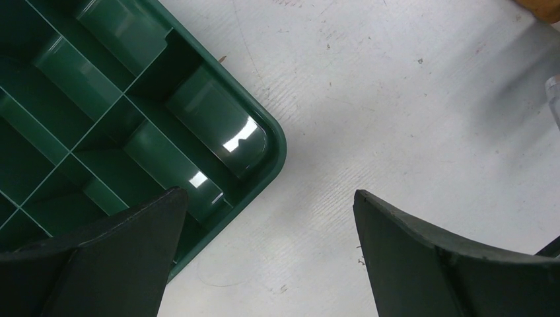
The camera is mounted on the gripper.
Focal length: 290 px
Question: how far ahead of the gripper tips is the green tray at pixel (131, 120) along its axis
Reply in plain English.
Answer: Counting only the direction the gripper points, the green tray at pixel (131, 120) is ahead of the jaw tips by 10.3 centimeters.

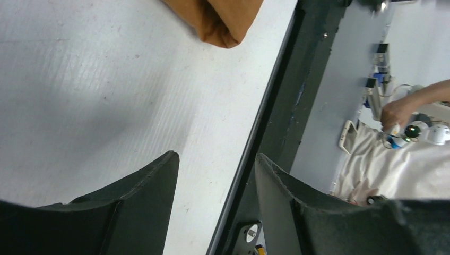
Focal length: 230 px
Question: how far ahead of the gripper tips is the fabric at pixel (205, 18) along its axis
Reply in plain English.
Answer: Counting only the direction the gripper points, the fabric at pixel (205, 18) is ahead of the jaw tips by 10.1 centimeters.

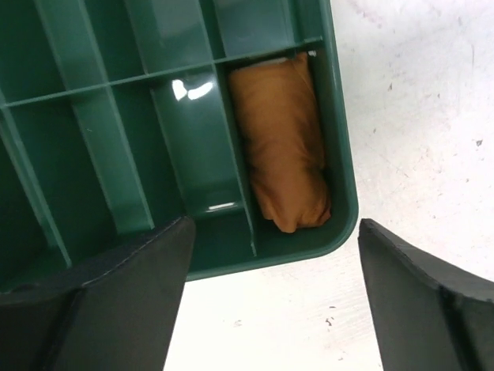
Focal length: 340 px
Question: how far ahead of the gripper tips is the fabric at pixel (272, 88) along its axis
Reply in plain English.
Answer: Counting only the direction the gripper points, the fabric at pixel (272, 88) is ahead of the jaw tips by 9.4 centimeters.

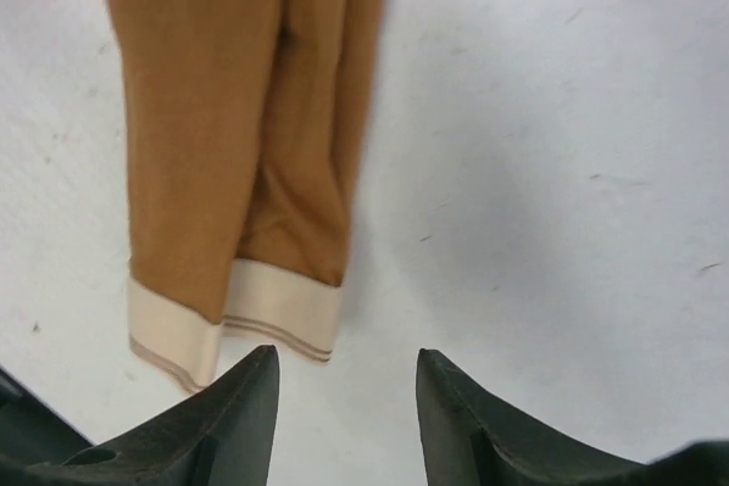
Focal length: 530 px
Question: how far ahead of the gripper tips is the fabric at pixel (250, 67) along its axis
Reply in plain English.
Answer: Counting only the direction the gripper points, the fabric at pixel (250, 67) is ahead of the jaw tips by 8.5 centimeters.

